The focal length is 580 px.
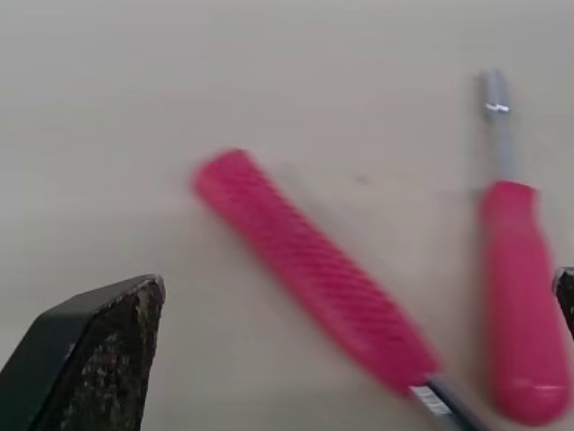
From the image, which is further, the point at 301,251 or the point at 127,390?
the point at 301,251

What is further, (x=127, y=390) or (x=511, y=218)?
(x=511, y=218)

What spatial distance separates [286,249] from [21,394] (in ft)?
0.366

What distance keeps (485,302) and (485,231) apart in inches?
1.07

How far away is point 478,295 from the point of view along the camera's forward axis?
17.4 cm

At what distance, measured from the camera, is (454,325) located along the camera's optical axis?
0.545 ft

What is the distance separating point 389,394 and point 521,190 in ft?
0.284

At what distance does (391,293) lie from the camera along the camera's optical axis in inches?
6.76

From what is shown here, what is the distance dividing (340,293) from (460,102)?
117 millimetres

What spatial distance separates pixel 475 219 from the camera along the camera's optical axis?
0.636 ft

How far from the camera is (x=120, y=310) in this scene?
0.272 feet

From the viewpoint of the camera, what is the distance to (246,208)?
0.179 metres

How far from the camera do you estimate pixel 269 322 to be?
16.2 cm

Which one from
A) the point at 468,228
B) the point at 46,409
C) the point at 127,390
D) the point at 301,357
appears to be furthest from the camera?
the point at 468,228

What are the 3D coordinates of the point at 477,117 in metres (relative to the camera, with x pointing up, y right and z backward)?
(0.039, 0.076, -0.230)

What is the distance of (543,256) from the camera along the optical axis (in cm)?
17.2

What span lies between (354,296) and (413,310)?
2.1 cm

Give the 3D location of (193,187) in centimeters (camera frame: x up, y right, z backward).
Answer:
(0.9, -3.0, -19.3)

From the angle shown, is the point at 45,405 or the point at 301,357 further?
the point at 301,357

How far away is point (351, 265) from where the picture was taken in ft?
0.548

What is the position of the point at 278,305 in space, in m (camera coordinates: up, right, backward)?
(-0.026, -0.002, -0.166)

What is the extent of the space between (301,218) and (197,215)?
3.3 cm

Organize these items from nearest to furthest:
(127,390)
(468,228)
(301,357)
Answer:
(127,390) → (301,357) → (468,228)
